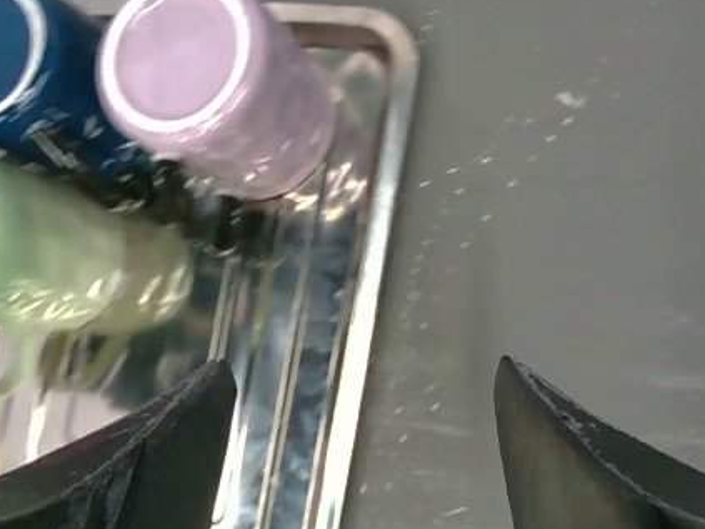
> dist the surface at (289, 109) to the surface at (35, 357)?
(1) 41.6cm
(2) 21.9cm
2
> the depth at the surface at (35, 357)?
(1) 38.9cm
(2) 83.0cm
1
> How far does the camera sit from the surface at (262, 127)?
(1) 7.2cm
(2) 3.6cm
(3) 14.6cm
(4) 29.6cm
4
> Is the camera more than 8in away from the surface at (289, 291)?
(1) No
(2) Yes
2
